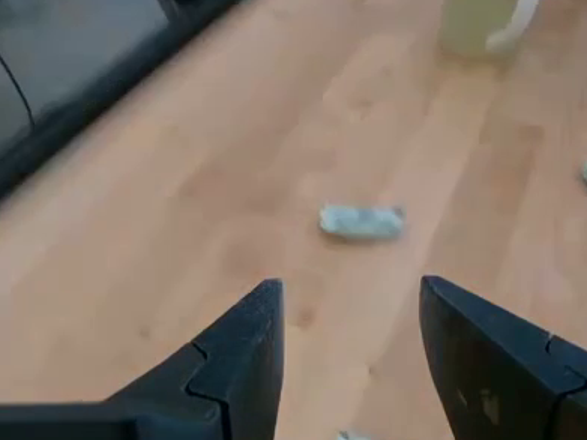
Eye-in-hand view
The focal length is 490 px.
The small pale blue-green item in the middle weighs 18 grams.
depth of the sachet @ [361, 221]
No need to be exact. -> 34 centimeters.
Need the farther of the spot at pixel [436, 105] and the spot at pixel [314, 188] from the camera. -> The spot at pixel [436, 105].
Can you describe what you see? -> I see a wooden surface with a few small pale items on it, a light green cup-like object near the top, a dark edge at the upper left and my two gripper fingers in front.
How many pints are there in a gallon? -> There are eight pints in a gallon.
Looking at this photo, what's the depth of the spot at pixel [391, 223]? No need to be exact. -> 34 centimeters.
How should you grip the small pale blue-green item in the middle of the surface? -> Gently, across its narrow side.
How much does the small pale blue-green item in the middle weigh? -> 18 grams.
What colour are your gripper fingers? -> My gripper fingers are black.
